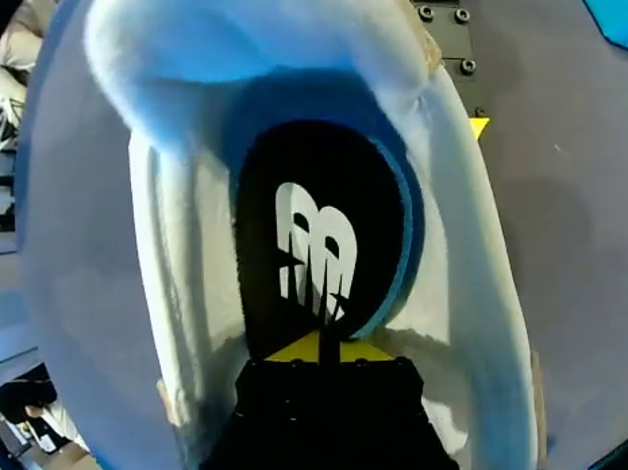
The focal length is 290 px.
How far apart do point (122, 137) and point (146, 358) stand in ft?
0.521

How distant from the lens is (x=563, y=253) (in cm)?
11.3

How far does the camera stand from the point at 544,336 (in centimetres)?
11.8

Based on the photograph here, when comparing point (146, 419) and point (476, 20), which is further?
point (146, 419)

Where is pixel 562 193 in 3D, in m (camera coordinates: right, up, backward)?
(0.136, 0.022, -0.111)

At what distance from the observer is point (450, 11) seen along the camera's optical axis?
0.230 feet

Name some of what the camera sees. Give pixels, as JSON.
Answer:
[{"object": "dark insole", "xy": [319, 235]}]

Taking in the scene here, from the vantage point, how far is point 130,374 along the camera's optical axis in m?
0.175

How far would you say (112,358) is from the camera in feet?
0.584

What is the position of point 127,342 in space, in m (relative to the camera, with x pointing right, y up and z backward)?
(-0.142, -0.082, -0.171)

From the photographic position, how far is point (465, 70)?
0.248 ft

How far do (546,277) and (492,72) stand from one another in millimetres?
117

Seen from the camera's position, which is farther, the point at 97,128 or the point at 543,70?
the point at 97,128

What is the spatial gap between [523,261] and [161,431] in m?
0.294

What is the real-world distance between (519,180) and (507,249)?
3.6 centimetres

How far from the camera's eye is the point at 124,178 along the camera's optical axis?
160mm

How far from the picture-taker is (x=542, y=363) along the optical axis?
118mm
